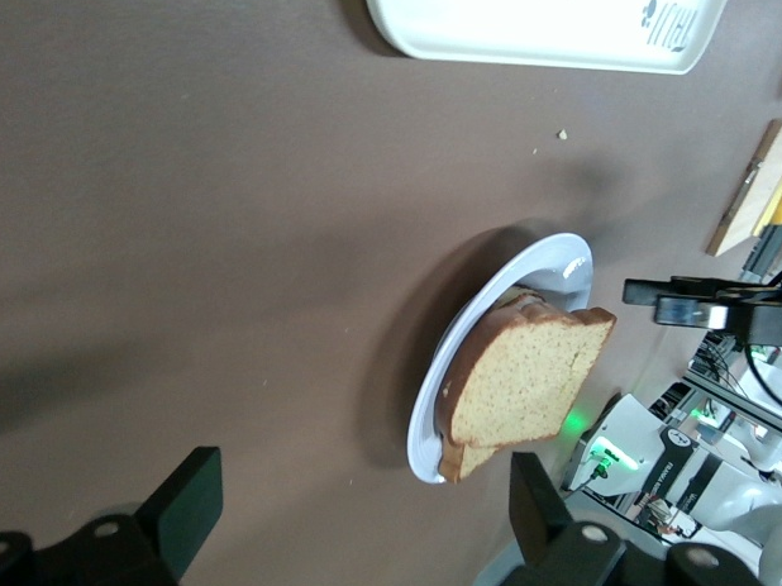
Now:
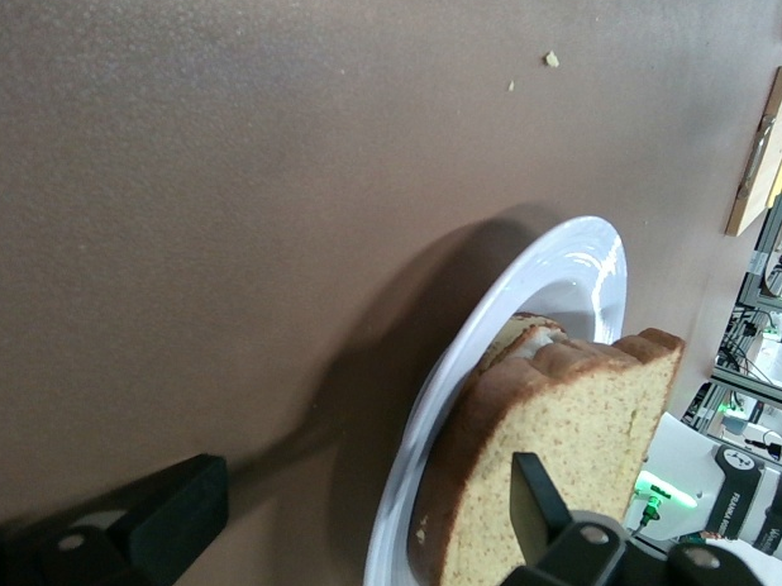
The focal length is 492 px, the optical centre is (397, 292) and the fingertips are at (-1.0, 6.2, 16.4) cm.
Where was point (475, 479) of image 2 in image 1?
[479, 363]
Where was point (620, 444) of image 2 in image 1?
[565, 372]
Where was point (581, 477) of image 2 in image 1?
[537, 384]
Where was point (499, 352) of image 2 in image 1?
[502, 304]
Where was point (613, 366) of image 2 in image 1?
[565, 321]
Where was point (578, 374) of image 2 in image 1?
[544, 320]
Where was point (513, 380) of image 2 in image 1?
[507, 316]
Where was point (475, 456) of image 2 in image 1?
[481, 351]
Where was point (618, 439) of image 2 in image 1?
[564, 368]
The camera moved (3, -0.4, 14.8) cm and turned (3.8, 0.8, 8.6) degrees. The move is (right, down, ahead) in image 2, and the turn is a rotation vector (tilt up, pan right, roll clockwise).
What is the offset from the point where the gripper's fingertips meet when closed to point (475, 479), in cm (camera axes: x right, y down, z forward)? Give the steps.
In image 1: (479, 363)
Lens distortion: small
Without the rotation = (479, 363) rotated by (-3.8, -0.8, -8.6) degrees = (485, 384)
Shift in y = 384 - 479 = -95 px
Pixels from centre = 384 - 292 = 92 px
Depth = (focal length × move down - pixels from centre × move ahead) / shift = (492 × (-0.4) - 92 × 14.8) / (-95) = (-196.8 - 1361.6) / (-95) = -1558.4 / (-95) = 16.4 cm
Right of the camera = (x - centre x) × depth / focal length = (475 - 397) × 16.4 / 492 = 2.6 cm
Down from the camera = (y - centre y) × depth / focal length = (479 - 292) × 16.4 / 492 = 6.2 cm
From the fingertips = (right, down, depth) - fingertips = (2.6, 6.2, 16.4) - (-1.0, 6.2, 16.4) = (3.6, 0.0, 0.0) cm
Would closing now pinch that exact spot? maybe
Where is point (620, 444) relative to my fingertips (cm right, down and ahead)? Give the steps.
In image 1: (565, 372)
Lens distortion: small
Without the rotation = (565, 372) rotated by (-3.8, -0.8, -8.6) degrees = (572, 379)
Shift in y = 379 - 444 = -65 px
Pixels from centre = 379 - 292 = 87 px
Depth = (focal length × move down - pixels from centre × move ahead) / shift = (492 × (-0.4) - 87 × 14.8) / (-65) = (-196.8 - 1287.6) / (-65) = -1484.4 / (-65) = 22.8 cm
Right of the camera = (x - centre x) × depth / focal length = (620 - 397) × 22.8 / 492 = 10.3 cm
Down from the camera = (y - centre y) × depth / focal length = (444 - 292) × 22.8 / 492 = 7.0 cm
From the fingertips = (right, down, depth) - fingertips = (10.3, 7.0, 22.8) - (-1.0, 6.2, 16.4) = (11.3, 0.8, 6.4) cm
Would closing now pinch that exact spot? no
